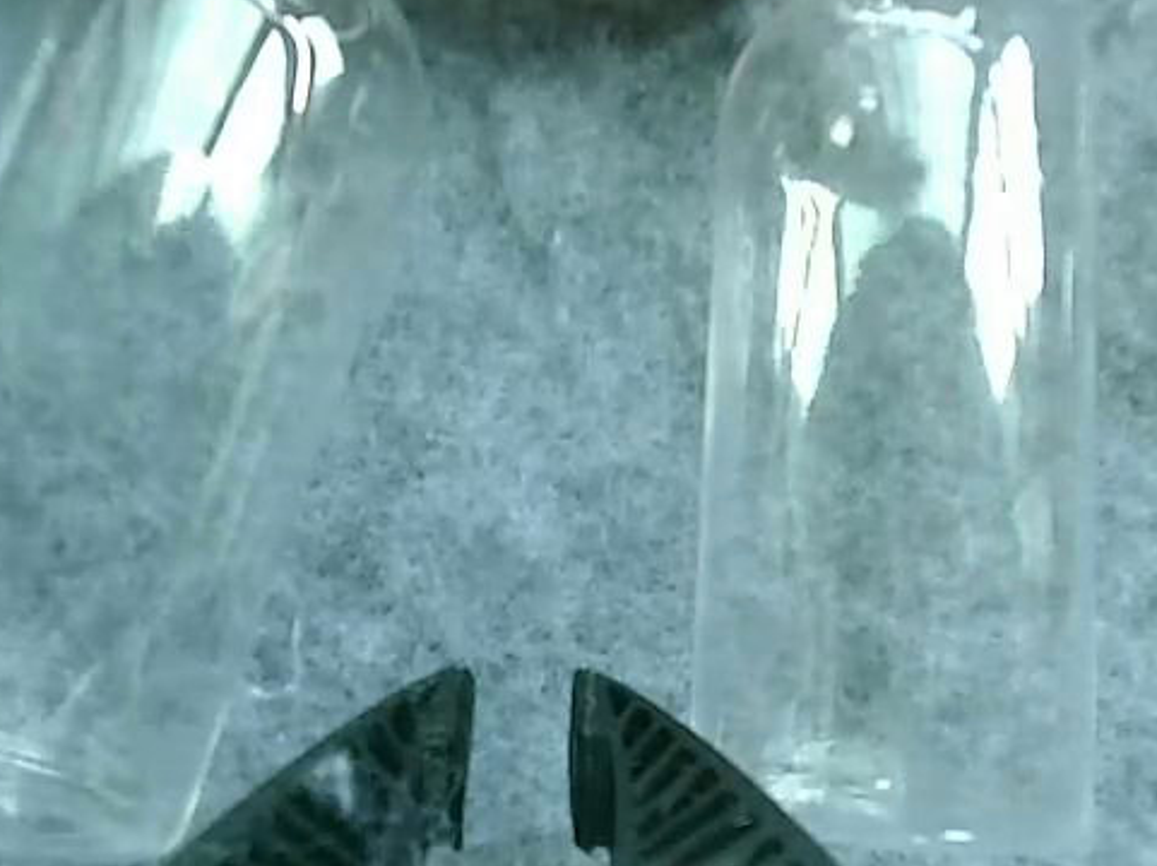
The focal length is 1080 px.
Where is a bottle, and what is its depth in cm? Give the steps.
Location: (896, 566)
Edge pixels: (708, 387), (1090, 387)
Size in the image = 1090 - 708 = 382 px
True size ≈ 5.4 cm
Distance from the camera = focal length × true size / size in the image = 1080 × 5.4 / 382 = 15.3 cm
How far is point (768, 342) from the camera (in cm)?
14.2
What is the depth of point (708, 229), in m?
0.14
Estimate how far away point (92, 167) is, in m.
0.13
